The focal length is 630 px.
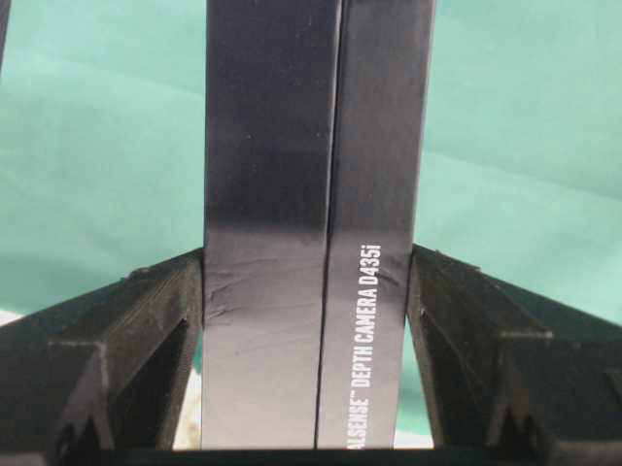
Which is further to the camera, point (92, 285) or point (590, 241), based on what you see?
point (92, 285)

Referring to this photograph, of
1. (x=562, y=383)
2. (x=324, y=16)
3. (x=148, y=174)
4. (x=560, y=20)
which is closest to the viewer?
(x=562, y=383)

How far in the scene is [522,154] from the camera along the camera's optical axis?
1.515 feet

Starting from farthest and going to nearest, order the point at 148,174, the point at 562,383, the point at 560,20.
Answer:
the point at 148,174 > the point at 560,20 > the point at 562,383

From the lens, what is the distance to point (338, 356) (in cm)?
14.7

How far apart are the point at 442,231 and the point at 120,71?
26.9 cm

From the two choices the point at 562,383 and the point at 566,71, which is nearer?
the point at 562,383

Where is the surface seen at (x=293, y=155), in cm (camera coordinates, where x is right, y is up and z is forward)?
(-0.3, 1.8, 13.3)

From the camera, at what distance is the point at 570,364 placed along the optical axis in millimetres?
83

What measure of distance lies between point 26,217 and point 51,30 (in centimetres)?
15.0

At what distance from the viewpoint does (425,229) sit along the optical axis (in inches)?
19.15

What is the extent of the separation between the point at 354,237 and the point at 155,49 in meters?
0.37

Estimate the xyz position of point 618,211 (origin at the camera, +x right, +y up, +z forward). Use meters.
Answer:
(0.229, 0.022, 0.465)

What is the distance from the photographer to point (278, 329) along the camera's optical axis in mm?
145

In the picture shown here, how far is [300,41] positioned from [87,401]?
0.08m

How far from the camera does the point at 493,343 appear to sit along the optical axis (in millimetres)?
94

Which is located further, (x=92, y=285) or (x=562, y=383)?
(x=92, y=285)

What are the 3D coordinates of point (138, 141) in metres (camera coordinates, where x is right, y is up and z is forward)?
(-0.128, 0.076, 0.481)

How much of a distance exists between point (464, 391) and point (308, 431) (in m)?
0.05

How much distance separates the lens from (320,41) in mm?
127

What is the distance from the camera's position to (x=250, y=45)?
127mm

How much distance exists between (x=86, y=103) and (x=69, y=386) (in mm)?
433

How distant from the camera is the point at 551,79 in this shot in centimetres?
44.5
